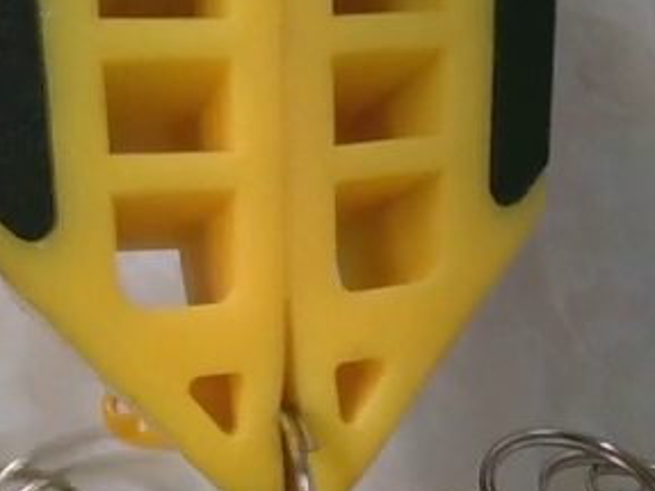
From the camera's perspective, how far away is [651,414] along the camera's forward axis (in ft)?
0.905

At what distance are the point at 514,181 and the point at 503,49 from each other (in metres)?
0.012

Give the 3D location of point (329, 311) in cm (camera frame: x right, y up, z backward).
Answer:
(0.0, -0.6, -8.0)

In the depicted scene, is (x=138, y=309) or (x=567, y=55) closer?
(x=138, y=309)

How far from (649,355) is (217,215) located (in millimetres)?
234

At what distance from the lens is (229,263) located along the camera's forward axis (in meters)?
0.079

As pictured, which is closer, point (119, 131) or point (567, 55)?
point (119, 131)

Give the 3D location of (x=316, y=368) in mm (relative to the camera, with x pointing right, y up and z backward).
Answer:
(-1, -11, -81)

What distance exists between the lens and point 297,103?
2.98 inches

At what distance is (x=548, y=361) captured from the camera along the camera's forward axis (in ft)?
0.909

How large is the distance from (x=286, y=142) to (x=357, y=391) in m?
0.025

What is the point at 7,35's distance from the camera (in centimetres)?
6.7

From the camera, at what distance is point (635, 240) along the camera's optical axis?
302mm

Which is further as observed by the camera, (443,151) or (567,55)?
(567,55)

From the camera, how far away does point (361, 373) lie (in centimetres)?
8.5

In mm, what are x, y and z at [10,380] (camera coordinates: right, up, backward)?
(-89, -38, -245)

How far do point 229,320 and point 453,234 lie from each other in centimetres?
2.2

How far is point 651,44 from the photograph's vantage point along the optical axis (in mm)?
341

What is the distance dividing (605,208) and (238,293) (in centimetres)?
24.9

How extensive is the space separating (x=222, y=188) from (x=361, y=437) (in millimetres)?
27

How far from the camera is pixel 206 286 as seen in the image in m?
0.087
